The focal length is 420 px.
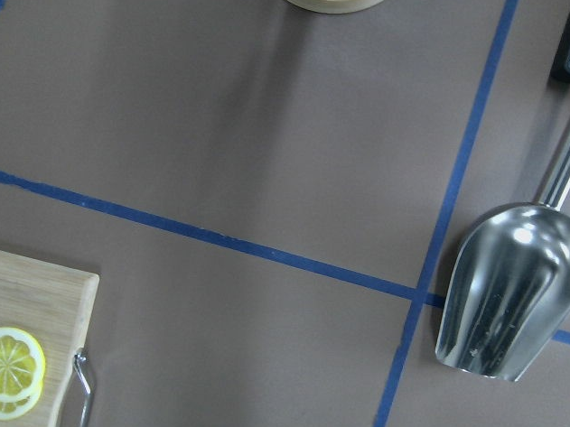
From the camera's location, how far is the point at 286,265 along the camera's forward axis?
1.141ft

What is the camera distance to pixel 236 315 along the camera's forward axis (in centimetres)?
35.0

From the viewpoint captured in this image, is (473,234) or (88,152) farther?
(88,152)

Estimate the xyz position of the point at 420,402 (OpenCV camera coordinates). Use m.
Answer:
(0.114, 0.159, 0.351)

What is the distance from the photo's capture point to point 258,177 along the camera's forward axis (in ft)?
1.132

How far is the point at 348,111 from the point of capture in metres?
0.343

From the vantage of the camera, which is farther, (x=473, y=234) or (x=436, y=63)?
(x=436, y=63)

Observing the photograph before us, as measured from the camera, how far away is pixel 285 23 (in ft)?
1.118

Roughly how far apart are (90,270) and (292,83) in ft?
0.748

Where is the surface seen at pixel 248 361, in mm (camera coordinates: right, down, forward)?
(-30, 124, 351)

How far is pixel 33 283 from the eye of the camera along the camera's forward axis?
13.11 inches

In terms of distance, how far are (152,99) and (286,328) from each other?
220 millimetres

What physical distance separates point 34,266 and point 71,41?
0.186 m

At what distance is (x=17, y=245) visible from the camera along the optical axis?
348 mm

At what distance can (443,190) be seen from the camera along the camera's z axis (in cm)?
34.5

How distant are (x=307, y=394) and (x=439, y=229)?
17.6cm

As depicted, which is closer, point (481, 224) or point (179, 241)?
point (481, 224)

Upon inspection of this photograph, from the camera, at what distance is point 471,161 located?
34.3 centimetres

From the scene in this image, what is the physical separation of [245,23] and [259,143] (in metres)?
0.099

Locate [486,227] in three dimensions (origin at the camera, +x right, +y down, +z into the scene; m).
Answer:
(0.147, 0.011, 0.304)

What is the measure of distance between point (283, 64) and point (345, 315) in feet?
0.702
